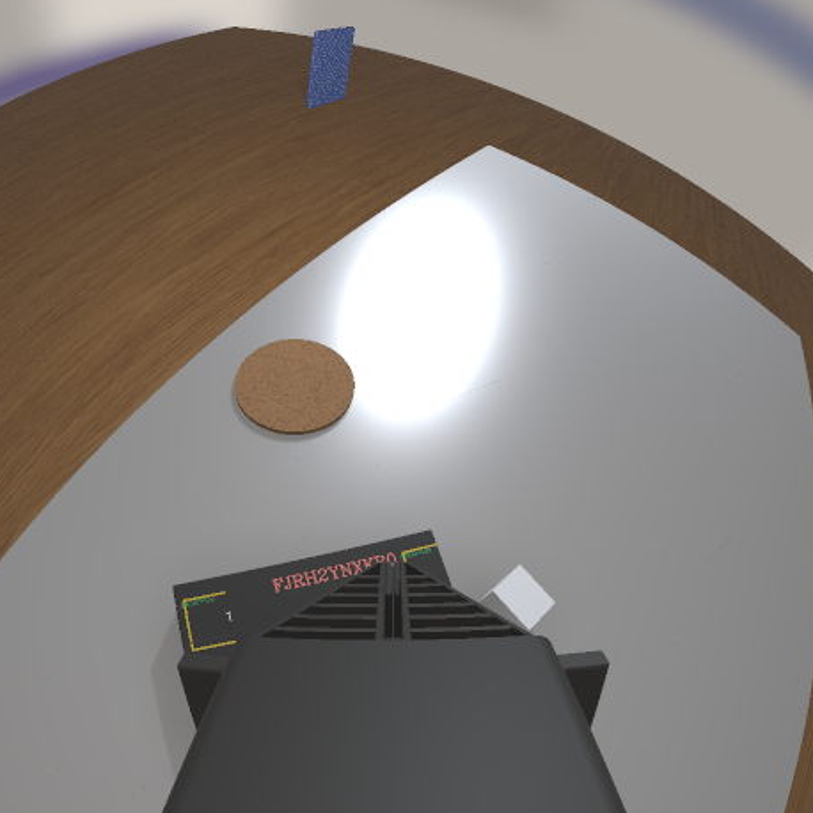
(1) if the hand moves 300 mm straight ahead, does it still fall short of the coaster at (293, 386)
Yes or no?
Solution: no
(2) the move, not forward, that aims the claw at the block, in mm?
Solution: 71 mm right, 64 mm down
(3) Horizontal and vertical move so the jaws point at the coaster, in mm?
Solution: 70 mm left, 40 mm up
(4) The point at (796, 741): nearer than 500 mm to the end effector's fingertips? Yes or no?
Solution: yes
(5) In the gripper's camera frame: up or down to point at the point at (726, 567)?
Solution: down
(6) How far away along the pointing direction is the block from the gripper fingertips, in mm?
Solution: 94 mm
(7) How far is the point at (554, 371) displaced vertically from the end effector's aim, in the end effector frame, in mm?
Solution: 48 mm up
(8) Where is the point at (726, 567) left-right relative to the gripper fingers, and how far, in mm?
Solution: 276 mm right
